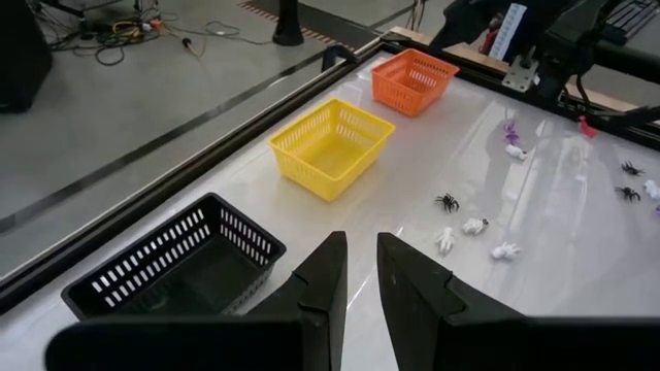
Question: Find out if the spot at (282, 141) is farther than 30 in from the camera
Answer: nope

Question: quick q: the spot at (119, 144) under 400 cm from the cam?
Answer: yep

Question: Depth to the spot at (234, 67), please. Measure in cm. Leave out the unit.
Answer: 248.5

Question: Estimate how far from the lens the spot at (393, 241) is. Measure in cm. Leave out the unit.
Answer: 9.7

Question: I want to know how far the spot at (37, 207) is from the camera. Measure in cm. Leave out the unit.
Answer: 146.2

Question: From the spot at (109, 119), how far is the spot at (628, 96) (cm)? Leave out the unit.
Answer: 234.1

